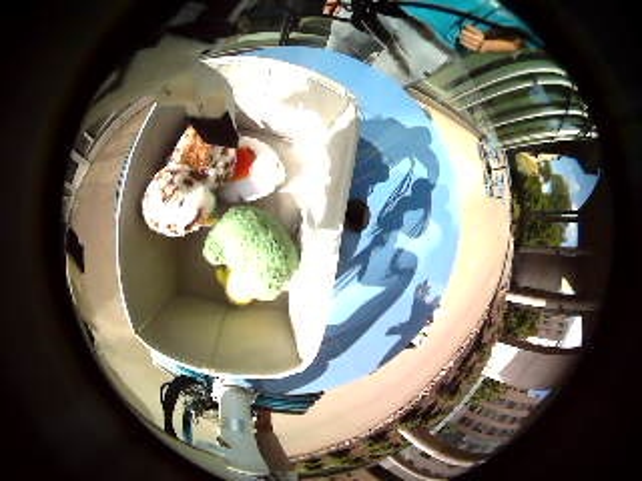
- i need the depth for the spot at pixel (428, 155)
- 434 mm.
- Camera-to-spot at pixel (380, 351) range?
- 370 mm.
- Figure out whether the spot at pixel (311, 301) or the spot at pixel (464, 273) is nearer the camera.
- The spot at pixel (311, 301).
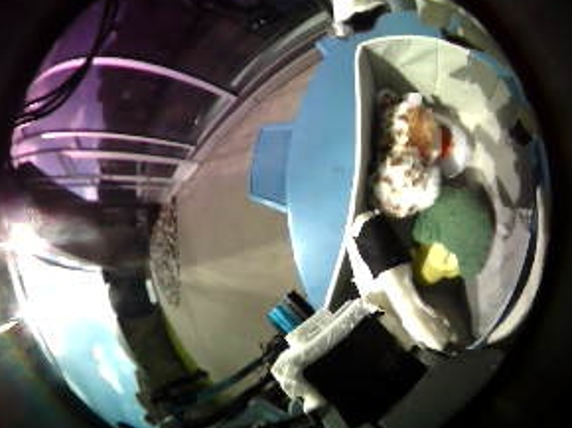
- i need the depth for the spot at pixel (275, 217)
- 1372 mm.
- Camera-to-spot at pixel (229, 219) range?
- 1815 mm.
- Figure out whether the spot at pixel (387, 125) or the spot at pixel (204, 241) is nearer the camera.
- The spot at pixel (387, 125).
